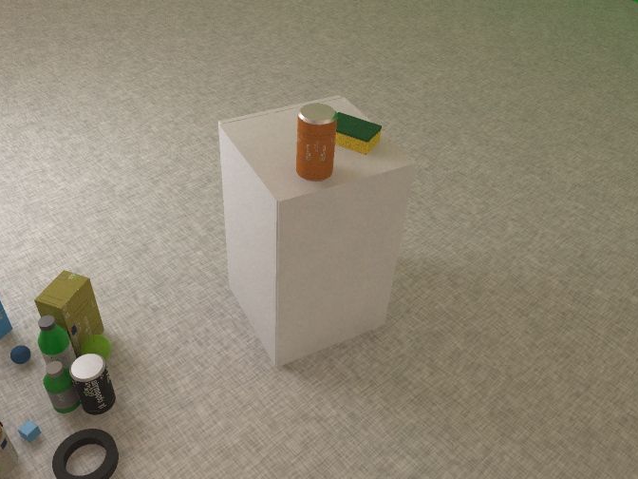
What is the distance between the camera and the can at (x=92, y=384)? 1.12 m.
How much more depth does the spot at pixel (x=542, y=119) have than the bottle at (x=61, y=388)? 1.05 m.
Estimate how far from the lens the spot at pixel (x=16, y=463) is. 1.10 m.
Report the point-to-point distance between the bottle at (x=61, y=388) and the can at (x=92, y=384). 0.07 m.
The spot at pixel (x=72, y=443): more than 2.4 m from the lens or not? Nope.
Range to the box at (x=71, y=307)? 1.21 m.
